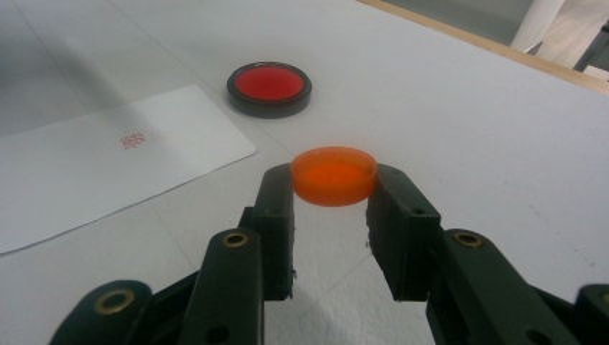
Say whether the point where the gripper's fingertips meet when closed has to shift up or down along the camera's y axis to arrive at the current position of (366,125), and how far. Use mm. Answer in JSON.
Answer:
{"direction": "up", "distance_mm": 42}

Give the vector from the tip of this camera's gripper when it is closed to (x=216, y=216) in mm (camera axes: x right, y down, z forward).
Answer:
(-57, 18, 60)

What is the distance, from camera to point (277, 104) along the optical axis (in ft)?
0.769

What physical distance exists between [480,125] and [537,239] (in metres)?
0.108

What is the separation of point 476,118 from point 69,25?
1.378ft

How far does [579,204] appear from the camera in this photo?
19.6 cm

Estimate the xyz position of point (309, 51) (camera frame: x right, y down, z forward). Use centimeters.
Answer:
(0.6, -12.8, 32.9)

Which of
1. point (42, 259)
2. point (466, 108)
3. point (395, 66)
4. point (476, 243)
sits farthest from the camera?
point (395, 66)

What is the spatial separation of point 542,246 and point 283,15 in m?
0.370

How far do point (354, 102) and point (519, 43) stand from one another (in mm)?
1594

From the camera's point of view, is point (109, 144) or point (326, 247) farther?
point (109, 144)

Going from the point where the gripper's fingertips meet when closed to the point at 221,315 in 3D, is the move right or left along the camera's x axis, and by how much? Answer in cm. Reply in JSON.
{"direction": "left", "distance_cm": 2.2}

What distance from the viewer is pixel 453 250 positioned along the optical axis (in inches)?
2.54

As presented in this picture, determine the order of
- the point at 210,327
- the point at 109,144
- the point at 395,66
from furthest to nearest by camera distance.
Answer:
the point at 395,66
the point at 109,144
the point at 210,327

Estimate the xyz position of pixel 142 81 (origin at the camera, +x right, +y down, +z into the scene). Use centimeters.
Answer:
(-13.9, -7.8, 26.7)

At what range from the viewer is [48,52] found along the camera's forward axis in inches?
11.48

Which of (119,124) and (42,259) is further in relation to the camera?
(119,124)

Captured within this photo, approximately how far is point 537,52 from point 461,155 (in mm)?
2164

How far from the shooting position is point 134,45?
31.3 centimetres

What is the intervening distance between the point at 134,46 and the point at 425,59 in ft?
0.989

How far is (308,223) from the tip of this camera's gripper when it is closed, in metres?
0.065

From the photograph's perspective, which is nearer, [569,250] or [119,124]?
[569,250]

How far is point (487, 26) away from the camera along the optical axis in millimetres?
1371

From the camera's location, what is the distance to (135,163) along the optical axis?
198 mm

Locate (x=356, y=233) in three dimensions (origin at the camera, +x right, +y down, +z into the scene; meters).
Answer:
(0.029, 0.034, 0.170)

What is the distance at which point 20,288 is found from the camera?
139 mm

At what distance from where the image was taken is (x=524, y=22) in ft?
4.199
